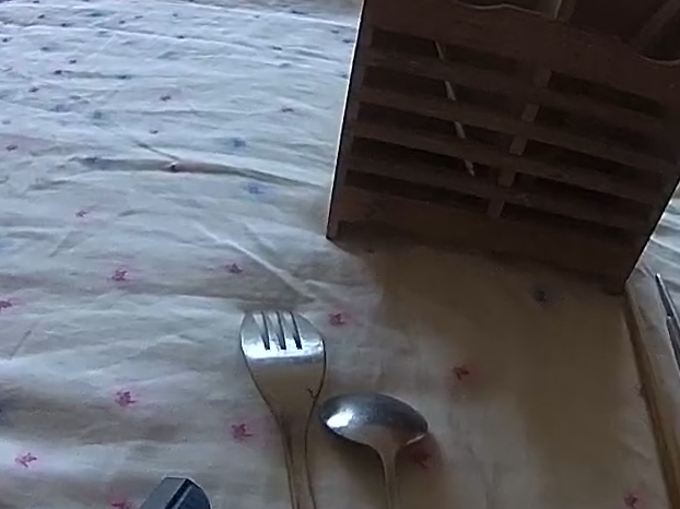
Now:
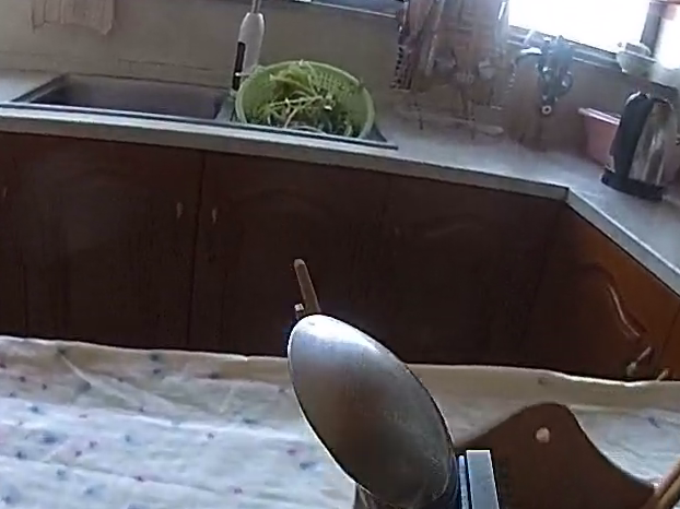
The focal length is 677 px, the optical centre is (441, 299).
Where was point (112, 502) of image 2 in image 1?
[149, 49]
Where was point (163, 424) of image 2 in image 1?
[211, 8]
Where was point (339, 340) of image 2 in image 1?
moved
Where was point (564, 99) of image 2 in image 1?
out of view
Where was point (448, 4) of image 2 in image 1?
out of view
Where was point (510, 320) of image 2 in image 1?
hidden
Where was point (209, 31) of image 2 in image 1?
out of view
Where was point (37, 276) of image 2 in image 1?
hidden
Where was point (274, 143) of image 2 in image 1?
out of view
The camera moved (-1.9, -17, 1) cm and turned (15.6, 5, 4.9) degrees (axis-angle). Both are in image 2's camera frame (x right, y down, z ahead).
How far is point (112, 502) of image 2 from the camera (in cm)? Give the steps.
Match in image 1: (149, 49)
Lens distortion: too large to triangulate
Depth by eye ≈ 39.1 cm
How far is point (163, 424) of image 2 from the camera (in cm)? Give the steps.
Match in image 1: (211, 8)
Lens distortion: too large to triangulate
Depth by eye ≈ 47.6 cm
